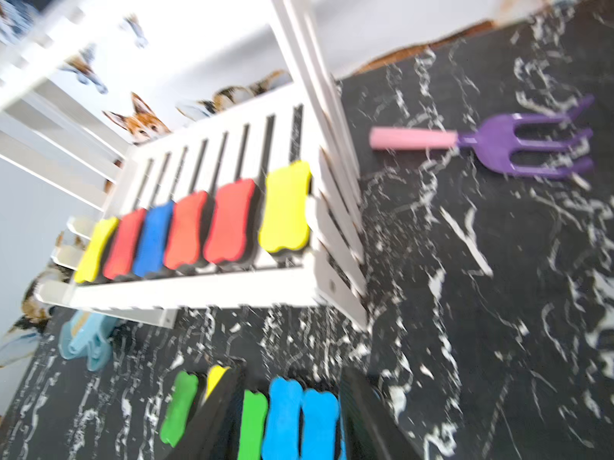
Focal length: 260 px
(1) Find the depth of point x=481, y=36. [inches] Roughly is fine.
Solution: Somewhere near 15 in.
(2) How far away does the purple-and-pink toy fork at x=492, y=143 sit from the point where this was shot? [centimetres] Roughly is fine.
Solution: 30 cm from the camera.
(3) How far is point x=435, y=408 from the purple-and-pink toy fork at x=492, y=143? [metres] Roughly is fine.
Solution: About 0.26 m.
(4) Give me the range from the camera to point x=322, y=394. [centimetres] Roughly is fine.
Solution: Its depth is about 25 cm.
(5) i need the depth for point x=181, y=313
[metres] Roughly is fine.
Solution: The depth is 0.39 m.
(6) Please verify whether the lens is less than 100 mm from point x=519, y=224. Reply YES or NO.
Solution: NO.
